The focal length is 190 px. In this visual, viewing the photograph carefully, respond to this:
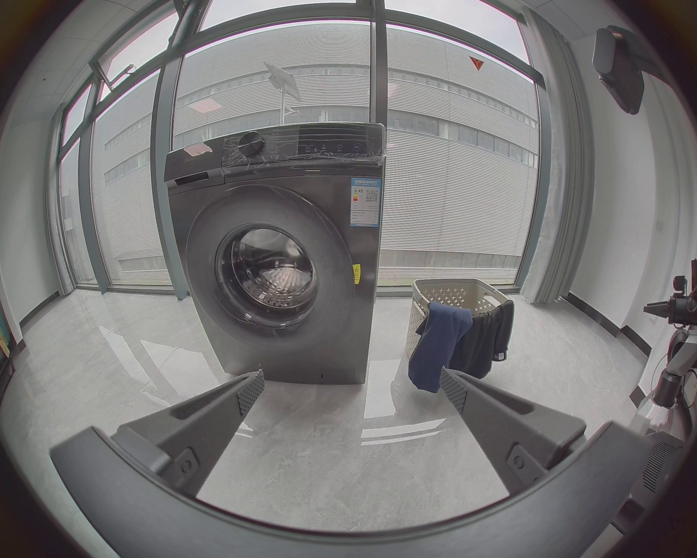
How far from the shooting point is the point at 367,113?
0.86m

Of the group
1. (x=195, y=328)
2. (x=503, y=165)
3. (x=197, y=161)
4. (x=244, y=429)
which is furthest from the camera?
(x=503, y=165)

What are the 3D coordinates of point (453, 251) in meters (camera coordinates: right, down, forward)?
(0.796, -0.202, 1.310)

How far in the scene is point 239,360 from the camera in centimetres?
62.2

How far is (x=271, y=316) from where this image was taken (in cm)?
56.0

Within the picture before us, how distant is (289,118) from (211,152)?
0.84 metres

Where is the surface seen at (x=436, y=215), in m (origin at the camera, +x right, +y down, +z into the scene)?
(0.612, -0.433, 1.198)

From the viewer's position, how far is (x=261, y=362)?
2.039 ft

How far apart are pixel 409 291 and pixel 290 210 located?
3.675 ft

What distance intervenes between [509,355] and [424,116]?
4.856ft

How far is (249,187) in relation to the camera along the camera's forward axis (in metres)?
0.38

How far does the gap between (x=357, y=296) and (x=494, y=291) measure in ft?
2.10

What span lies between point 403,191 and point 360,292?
36.30 inches

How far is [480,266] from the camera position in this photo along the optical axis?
4.505 ft

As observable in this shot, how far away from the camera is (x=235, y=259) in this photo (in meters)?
0.49

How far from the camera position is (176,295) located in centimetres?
117.7

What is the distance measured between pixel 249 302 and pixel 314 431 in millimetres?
474

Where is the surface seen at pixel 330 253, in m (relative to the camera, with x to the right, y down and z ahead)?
(-0.041, -0.059, 0.444)

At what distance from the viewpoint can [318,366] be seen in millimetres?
624

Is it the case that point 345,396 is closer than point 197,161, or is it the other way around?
point 197,161

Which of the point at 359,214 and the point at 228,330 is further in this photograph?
the point at 228,330

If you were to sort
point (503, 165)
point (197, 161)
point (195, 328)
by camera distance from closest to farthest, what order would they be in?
point (197, 161) < point (195, 328) < point (503, 165)

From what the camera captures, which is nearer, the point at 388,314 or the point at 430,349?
the point at 430,349
